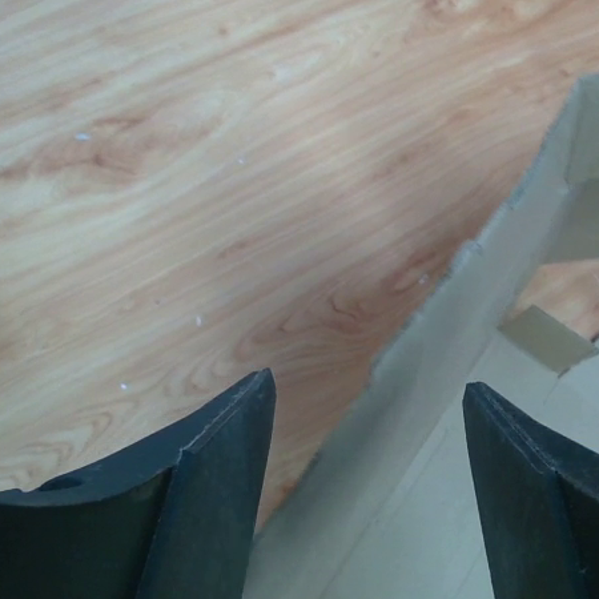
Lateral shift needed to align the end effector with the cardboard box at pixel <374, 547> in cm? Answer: right by 0.4 centimeters
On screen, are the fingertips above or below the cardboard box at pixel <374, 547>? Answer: above
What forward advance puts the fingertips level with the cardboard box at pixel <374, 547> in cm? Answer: around 2.3 centimeters
